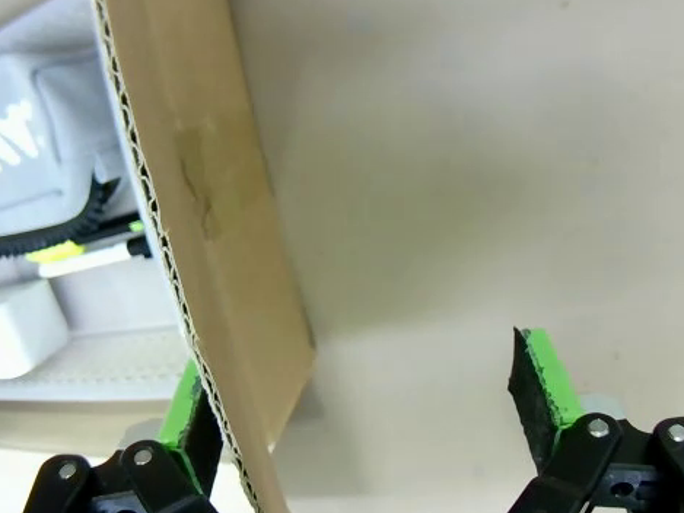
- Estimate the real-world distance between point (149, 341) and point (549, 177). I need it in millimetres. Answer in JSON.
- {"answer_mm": 263}
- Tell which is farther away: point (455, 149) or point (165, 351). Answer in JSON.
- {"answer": "point (165, 351)"}
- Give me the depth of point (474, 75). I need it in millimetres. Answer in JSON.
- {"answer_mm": 256}
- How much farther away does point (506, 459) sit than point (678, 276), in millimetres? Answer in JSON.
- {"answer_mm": 61}
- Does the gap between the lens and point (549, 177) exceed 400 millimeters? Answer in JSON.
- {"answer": false}
